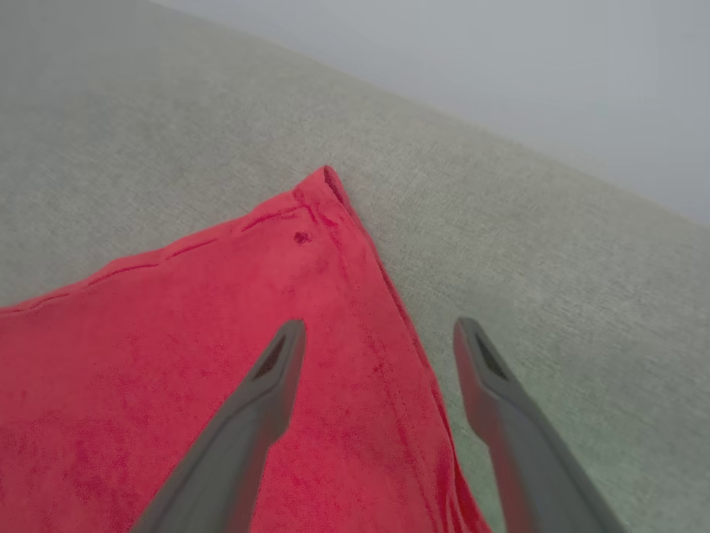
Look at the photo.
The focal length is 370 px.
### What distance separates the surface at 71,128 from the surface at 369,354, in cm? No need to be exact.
24 cm

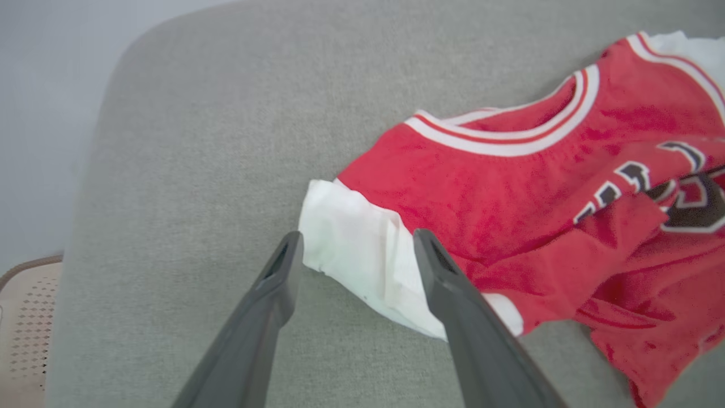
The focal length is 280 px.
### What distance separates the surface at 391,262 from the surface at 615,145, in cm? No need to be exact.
17 cm

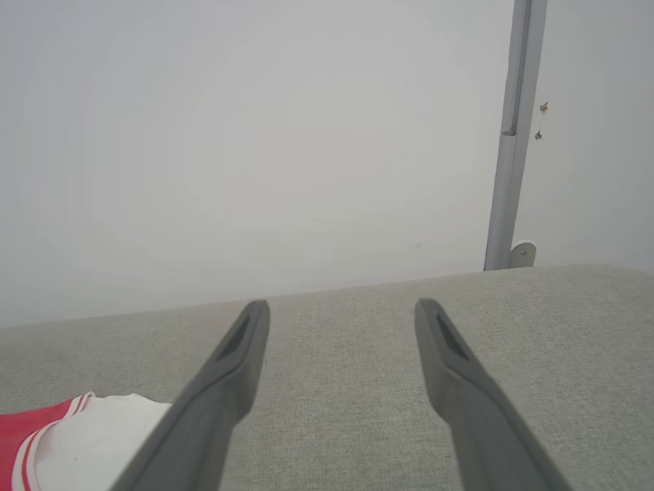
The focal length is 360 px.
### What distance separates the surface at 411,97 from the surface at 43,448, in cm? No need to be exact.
48 cm

